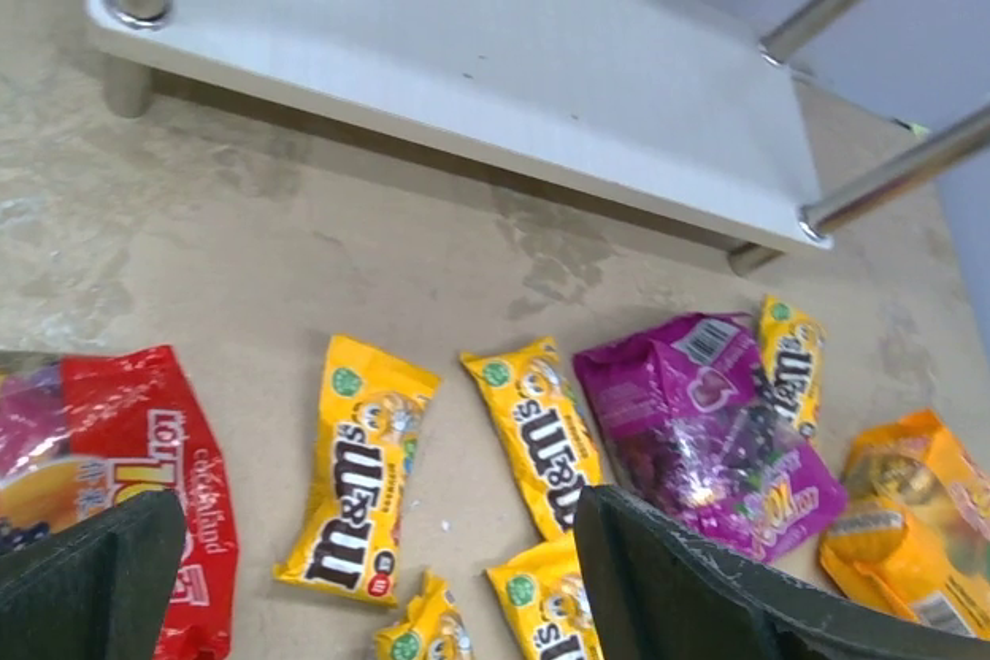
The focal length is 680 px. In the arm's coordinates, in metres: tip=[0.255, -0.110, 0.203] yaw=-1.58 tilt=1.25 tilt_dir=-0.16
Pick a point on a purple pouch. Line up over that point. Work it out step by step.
Purple pouch: at (706, 451)
Spot straight below the gripper: (243, 572)
Error right in the picture ≈ 0.246 m
Error up in the picture ≈ 0.077 m
Picture right, in the arm's axes = (cos(yaw), sin(yaw)) = (cos(-1.58), sin(-1.58)) = (-0.009, -1.000)
Picture up, in the arm's axes = (-sin(yaw), cos(yaw)) = (1.000, -0.009)
Move = error right × picture right + error up × picture up = 0.246 × (-0.009, -1.000) + 0.077 × (1.000, -0.009) = (0.075, -0.247) m
Target = tip + move = (0.255, -0.110) + (0.075, -0.247) = (0.330, -0.357) m
Distance to move = √(0.075² + (-0.247)²) = 0.258 m
Lined up before the move (within 0.02 m)? 0.258 ≥ 0.02, so no
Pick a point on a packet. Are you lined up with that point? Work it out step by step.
Packet: at (375, 392)
Spot straight below the gripper: (243, 572)
Error right in the picture ≈ 0.064 m
Error up in the picture ≈ 0.097 m
Picture right, in the arm's axes = (cos(yaw), sin(yaw)) = (cos(-1.58), sin(-1.58)) = (-0.009, -1.000)
Picture up, in the arm's axes = (-sin(yaw), cos(yaw)) = (1.000, -0.009)
Move = error right × picture right + error up × picture up = 0.064 × (-0.009, -1.000) + 0.097 × (1.000, -0.009) = (0.096, -0.065) m
Target = tip + move = (0.255, -0.110) + (0.096, -0.065) = (0.351, -0.175) m
Distance to move = √(0.096² + (-0.065)²) = 0.116 m
Lined up (within 0.02 m)? 0.116 ≥ 0.02, so no
